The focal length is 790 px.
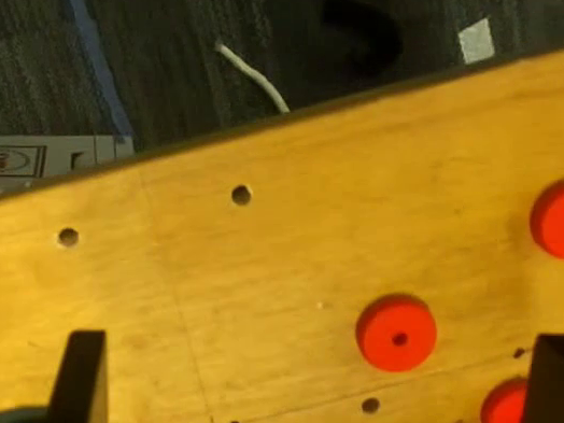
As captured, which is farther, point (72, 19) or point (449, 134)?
point (72, 19)

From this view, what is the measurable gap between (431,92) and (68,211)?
0.17 m

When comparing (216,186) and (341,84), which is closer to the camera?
(216,186)

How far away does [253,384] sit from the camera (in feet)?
1.27

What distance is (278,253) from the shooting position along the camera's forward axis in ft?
1.20

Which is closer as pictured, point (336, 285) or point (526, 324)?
point (336, 285)

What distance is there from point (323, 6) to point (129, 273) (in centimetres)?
90.8

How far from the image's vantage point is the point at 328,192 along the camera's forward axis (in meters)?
0.36

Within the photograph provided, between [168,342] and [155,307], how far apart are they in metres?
0.02

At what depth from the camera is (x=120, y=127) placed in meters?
1.20

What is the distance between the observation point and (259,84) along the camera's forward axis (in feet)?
3.97

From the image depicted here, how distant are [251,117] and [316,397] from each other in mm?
870

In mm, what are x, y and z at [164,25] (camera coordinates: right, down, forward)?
(-174, -273, 1161)

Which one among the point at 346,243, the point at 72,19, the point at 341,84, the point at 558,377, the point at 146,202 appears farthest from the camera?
the point at 341,84

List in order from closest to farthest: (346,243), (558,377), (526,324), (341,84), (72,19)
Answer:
(558,377) < (346,243) < (526,324) < (72,19) < (341,84)

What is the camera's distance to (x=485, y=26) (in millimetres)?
1248

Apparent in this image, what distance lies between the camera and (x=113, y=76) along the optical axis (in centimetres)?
117.3

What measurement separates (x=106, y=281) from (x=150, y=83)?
86.8 cm

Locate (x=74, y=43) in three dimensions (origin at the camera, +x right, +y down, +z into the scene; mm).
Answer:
(-305, -247, 1147)

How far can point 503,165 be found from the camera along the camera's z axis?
1.221 feet

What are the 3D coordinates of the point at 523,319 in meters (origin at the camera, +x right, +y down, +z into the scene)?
(0.116, 0.053, 0.401)

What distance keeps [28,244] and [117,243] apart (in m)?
0.04

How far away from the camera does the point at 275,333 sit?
0.38 m
